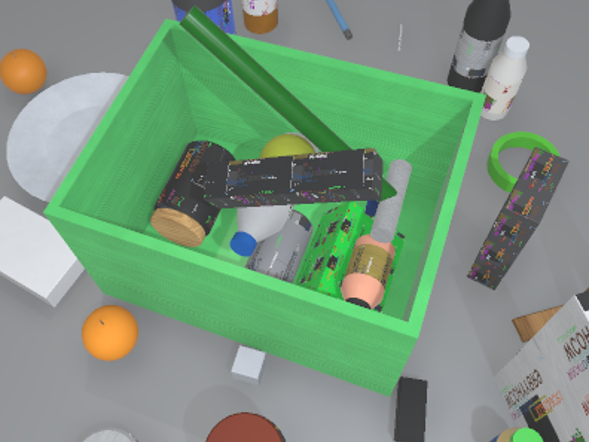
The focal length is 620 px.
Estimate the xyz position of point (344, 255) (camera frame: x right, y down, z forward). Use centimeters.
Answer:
(5.9, 4.1, 74.3)

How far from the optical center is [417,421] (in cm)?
71.4

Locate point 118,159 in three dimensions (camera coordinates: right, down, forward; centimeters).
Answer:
(-21.4, -7.4, 73.5)

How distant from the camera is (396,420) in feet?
2.391

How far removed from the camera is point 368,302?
0.677 m

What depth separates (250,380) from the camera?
75.0cm

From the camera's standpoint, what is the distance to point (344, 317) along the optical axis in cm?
58.5

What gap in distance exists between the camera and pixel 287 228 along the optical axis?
0.796 meters

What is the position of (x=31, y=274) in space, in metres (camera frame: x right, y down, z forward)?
(-0.351, 0.072, 0.806)

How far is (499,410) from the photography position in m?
0.747

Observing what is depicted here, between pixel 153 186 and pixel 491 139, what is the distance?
1.656 feet

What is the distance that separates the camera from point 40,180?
90.5cm

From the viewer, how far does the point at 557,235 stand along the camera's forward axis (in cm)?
86.0
